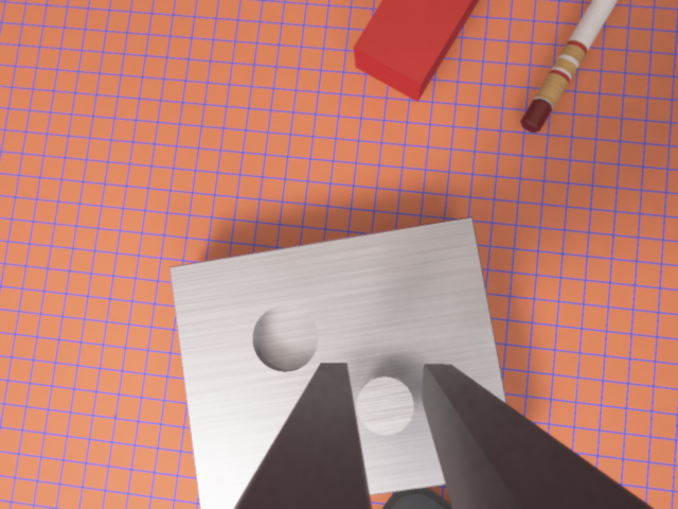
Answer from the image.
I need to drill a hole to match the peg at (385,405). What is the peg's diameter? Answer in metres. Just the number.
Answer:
0.017
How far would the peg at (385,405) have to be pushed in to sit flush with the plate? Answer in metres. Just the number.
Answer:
0.009
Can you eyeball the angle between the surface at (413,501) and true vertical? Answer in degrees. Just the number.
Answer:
88
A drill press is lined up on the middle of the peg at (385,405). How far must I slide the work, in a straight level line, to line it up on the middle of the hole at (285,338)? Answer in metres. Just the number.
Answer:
0.037
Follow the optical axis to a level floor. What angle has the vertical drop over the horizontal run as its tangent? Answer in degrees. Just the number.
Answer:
83
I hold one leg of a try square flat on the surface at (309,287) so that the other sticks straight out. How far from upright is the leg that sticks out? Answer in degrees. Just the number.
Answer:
0
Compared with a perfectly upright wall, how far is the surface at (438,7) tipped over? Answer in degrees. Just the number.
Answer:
90
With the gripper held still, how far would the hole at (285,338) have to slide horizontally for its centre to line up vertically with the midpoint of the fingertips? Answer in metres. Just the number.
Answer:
0.033
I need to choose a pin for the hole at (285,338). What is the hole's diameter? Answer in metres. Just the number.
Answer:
0.021
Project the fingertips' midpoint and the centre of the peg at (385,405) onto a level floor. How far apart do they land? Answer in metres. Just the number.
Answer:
0.009
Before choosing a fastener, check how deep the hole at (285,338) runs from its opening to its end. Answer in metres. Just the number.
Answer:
0.008
